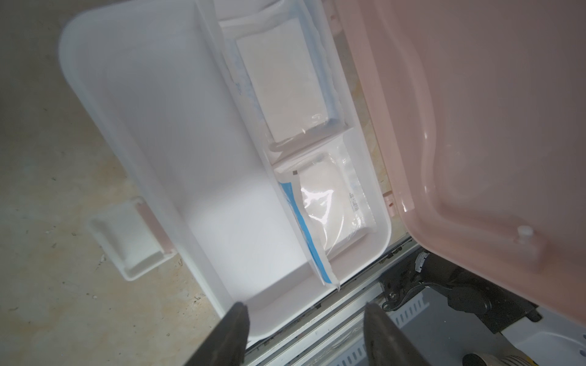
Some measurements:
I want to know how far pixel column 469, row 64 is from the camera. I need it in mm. 114 millimetres.
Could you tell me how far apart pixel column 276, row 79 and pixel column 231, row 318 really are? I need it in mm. 140 millimetres.
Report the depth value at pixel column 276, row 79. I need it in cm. 15 centimetres.
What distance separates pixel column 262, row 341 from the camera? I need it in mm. 301 millimetres.
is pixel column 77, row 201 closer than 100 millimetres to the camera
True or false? False.
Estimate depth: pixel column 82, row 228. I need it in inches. 9 inches.
